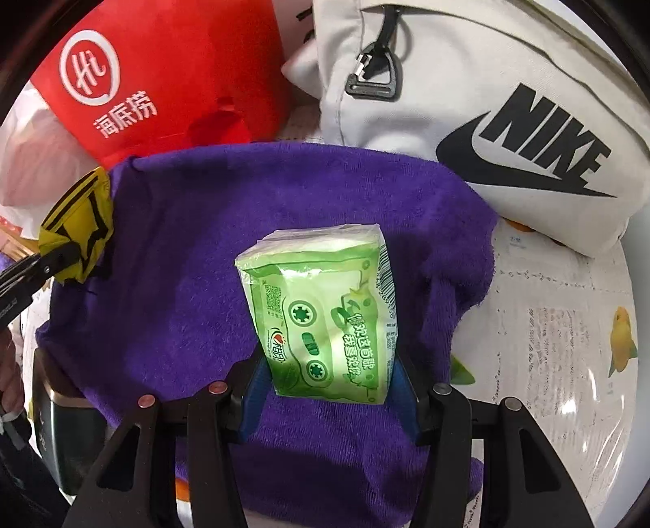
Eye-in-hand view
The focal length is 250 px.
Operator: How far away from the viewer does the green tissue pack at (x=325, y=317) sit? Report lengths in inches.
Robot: 3.4
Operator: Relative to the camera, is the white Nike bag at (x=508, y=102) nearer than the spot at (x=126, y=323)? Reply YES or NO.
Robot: YES.
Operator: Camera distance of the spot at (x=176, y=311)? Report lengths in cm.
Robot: 14.9
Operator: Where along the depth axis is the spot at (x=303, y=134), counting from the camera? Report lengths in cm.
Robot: 20.4
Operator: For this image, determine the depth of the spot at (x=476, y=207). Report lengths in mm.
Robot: 123
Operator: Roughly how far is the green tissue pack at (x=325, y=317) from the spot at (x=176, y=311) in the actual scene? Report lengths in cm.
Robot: 12.3
